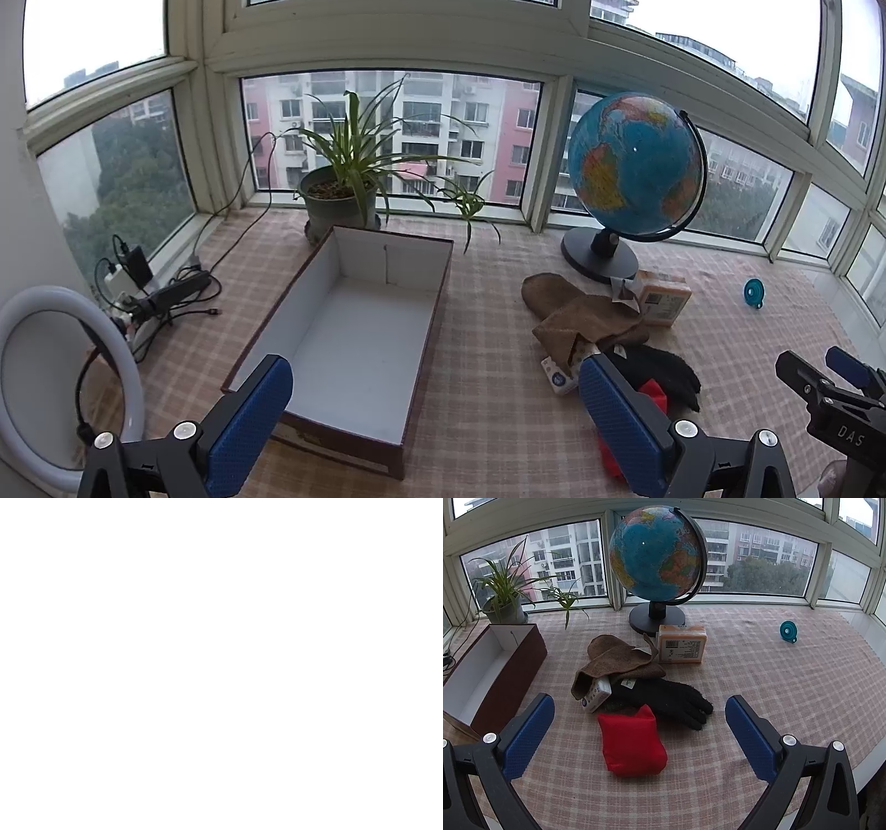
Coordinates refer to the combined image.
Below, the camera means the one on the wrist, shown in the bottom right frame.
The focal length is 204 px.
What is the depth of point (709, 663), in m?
0.484
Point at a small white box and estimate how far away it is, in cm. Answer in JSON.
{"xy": [597, 696], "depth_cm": 35.7}
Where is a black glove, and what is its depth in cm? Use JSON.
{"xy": [671, 699], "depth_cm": 35.9}
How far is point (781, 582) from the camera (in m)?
0.695
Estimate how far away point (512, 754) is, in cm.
6.1
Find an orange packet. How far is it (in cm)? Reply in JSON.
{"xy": [681, 648], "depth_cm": 45.5}
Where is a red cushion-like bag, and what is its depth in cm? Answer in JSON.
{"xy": [633, 743], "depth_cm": 29.0}
